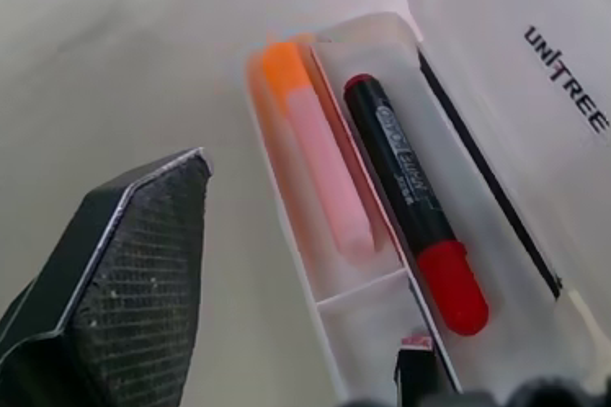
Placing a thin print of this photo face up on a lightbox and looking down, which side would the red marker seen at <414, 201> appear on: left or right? right
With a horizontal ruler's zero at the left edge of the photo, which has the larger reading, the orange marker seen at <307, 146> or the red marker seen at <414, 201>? the red marker
